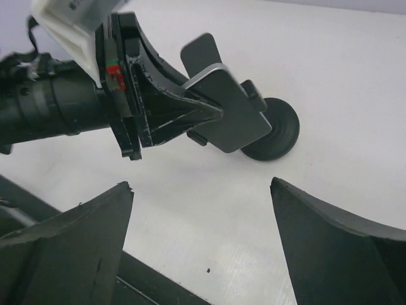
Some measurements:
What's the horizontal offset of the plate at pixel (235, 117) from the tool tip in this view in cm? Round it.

right: 4 centimeters

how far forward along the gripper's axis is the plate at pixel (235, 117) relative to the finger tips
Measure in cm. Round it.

12 centimeters

